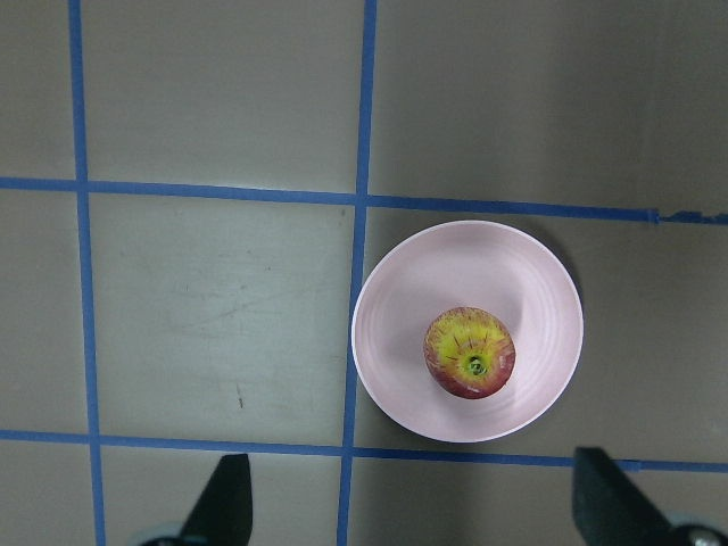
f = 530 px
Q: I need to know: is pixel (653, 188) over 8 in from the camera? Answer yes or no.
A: yes
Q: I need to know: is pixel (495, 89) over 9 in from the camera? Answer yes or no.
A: yes
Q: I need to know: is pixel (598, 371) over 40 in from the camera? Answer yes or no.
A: no
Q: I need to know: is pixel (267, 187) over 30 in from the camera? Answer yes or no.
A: no
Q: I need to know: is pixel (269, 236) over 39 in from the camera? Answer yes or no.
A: no
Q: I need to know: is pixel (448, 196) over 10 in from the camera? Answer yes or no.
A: yes
